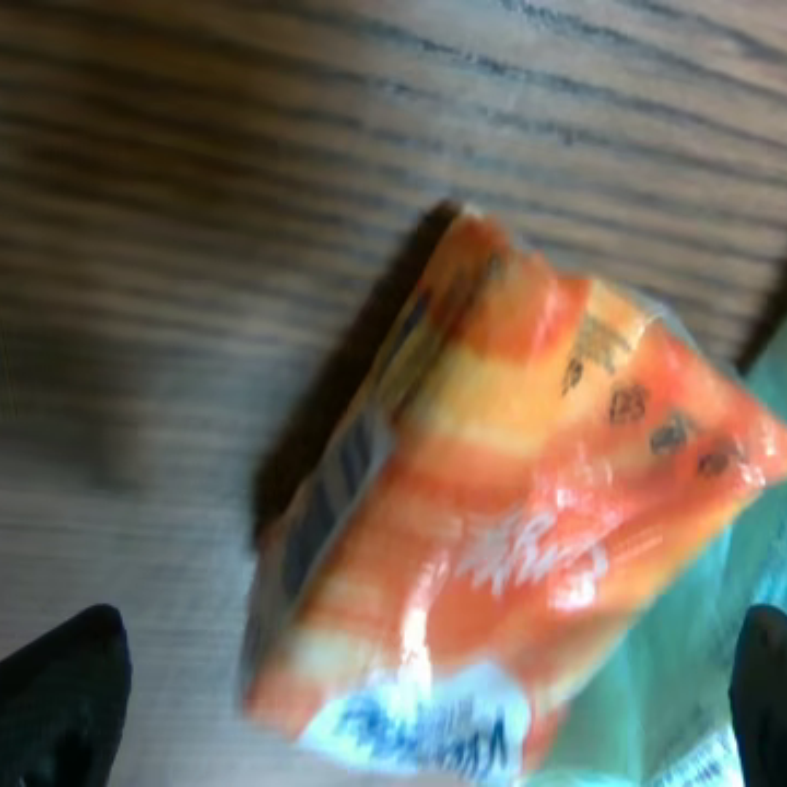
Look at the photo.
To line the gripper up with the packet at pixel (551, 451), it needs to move 16 millimetres to the right.
